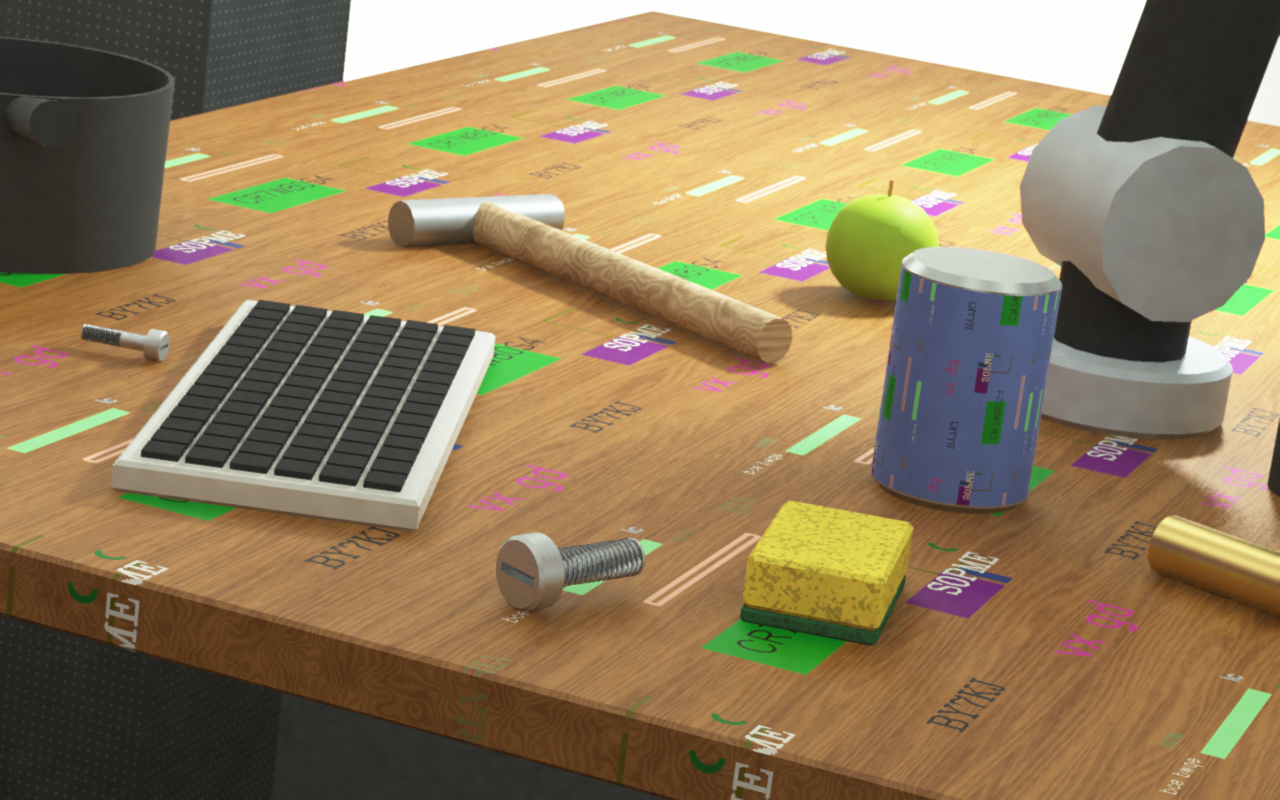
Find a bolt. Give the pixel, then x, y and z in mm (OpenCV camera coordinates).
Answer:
(553, 569), at (-34, 66, 1247)

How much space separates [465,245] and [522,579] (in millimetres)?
638

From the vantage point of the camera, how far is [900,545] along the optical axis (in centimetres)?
131.2

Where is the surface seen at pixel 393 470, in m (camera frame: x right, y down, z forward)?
(-0.105, 0.030, 1.362)

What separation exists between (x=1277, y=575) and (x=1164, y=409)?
277 millimetres

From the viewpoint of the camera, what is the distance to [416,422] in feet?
4.714

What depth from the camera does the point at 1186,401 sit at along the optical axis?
1.633 m

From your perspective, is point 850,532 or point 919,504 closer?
point 850,532

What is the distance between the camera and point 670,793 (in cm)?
116.6

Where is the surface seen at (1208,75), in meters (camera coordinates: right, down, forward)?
(0.287, -0.164, 1.612)

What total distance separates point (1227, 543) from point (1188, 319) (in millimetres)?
270

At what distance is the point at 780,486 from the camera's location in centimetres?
147.1

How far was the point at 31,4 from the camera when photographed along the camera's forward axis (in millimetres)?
2894

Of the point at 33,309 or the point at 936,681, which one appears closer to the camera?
the point at 936,681

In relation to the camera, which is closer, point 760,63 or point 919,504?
point 919,504

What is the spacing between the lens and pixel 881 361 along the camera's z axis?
1.724m

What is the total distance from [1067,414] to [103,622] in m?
0.583

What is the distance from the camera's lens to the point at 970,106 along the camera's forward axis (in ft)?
8.471
